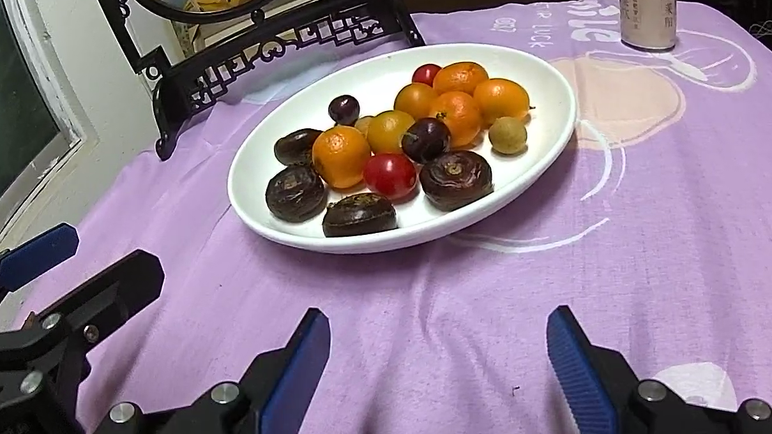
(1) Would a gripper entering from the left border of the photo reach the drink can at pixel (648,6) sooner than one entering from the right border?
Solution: no
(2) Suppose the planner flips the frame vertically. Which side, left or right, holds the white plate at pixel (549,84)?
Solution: right
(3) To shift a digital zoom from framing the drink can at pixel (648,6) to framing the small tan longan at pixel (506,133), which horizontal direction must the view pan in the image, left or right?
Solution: left
